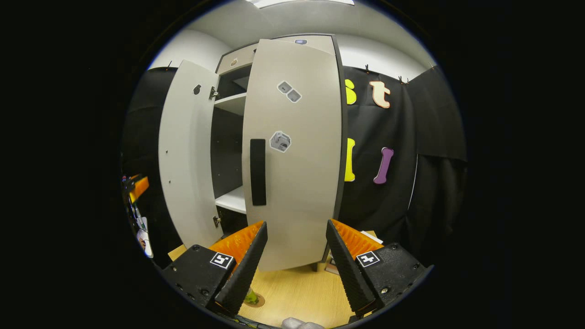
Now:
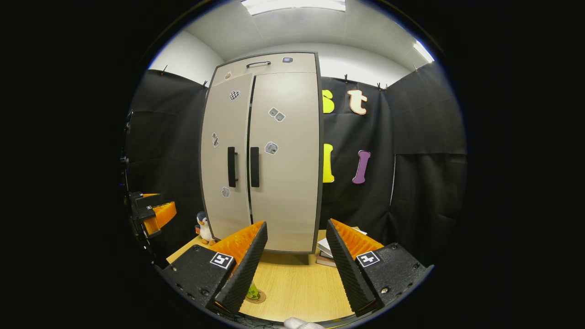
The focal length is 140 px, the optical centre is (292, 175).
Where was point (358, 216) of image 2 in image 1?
[374, 220]
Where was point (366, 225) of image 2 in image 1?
[381, 230]
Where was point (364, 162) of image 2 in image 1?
[387, 161]
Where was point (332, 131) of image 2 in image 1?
[355, 124]
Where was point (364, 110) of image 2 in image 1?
[387, 104]
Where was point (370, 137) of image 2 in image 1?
[394, 133]
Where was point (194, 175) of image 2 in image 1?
hidden
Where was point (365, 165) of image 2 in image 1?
[388, 164]
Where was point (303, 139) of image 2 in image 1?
[322, 131]
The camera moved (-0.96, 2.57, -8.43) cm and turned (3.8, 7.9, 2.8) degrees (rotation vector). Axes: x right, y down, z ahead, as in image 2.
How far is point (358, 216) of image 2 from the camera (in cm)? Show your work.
In image 1: (374, 220)
Lens distortion: too large to triangulate
Depth ~ 112.5 cm
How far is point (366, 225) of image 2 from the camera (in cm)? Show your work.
In image 1: (381, 230)
Lens distortion: too large to triangulate
Depth ~ 112.3 cm
